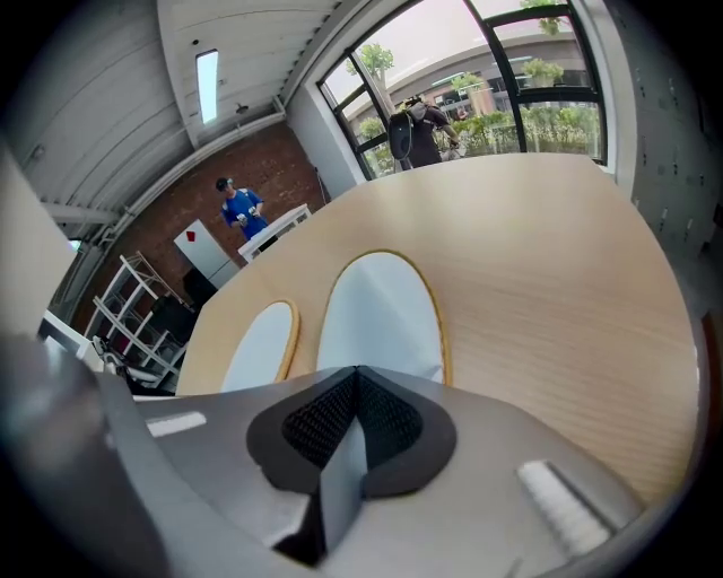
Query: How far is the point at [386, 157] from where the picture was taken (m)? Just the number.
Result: 2.37
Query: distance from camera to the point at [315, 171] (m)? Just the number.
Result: 3.21
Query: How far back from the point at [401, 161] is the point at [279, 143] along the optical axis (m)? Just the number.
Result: 0.47
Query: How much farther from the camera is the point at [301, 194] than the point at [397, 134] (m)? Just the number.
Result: 1.92
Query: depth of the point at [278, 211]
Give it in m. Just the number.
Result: 3.05
